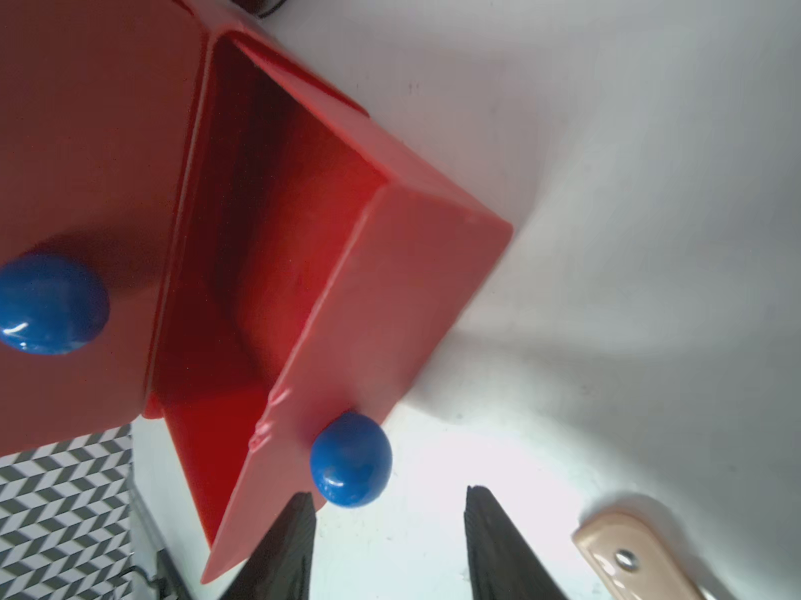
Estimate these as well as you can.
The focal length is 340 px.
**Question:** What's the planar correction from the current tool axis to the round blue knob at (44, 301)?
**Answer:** Move the gripper 0.102 m left and 0.043 m up.

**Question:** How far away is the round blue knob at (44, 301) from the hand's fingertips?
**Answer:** Around 0.115 m, I'd say.

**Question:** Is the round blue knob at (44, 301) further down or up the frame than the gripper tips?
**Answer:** In the frame, the round blue knob at (44, 301) appears further up.

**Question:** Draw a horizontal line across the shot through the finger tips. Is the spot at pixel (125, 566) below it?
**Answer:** Yes.

